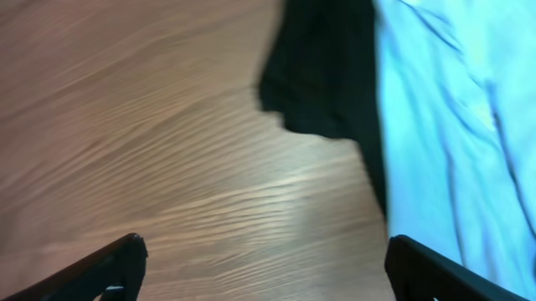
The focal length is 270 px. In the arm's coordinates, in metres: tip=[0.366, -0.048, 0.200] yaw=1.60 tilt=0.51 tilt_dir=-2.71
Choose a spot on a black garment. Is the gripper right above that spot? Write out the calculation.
Black garment: at (316, 87)
Going straight down, the gripper lands at: (307, 187)
Gap right in the image ≈ 0.011 m
Gap up in the image ≈ 0.109 m
Image right, in the arm's axes = (cos(yaw), sin(yaw)) = (cos(1.60), sin(1.60)) = (-0.029, 1.000)
Image up, in the arm's axes = (-sin(yaw), cos(yaw)) = (-1.000, -0.029)
Move = gap right · image right + gap up · image up = 0.011 · (-0.029, 1.000) + 0.109 · (-1.000, -0.029) = (-0.109, 0.008) m
New position = tip + move = (0.366, -0.048) + (-0.109, 0.008) = (0.257, -0.040) m
Length of the move = √((-0.109)² + 0.008²) = 0.109 m
Lined up (within 0.02 m)? 0.109 ≥ 0.02, so no
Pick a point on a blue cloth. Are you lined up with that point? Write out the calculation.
Blue cloth: at (456, 44)
Going straight down, the gripper lands at: (307, 187)
Gap right in the image ≈ 0.136 m
Gap up in the image ≈ 0.136 m
Image right, in the arm's axes = (cos(yaw), sin(yaw)) = (cos(1.60), sin(1.60)) = (-0.029, 1.000)
Image up, in the arm's axes = (-sin(yaw), cos(yaw)) = (-1.000, -0.029)
Move = gap right · image right + gap up · image up = 0.136 · (-0.029, 1.000) + 0.136 · (-1.000, -0.029) = (-0.140, 0.132) m
New position = tip + move = (0.366, -0.048) + (-0.140, 0.132) = (0.226, 0.084) m
Length of the move = √((-0.140)² + 0.132²) = 0.192 m
Lined up (within 0.02 m)? 0.192 ≥ 0.02, so no
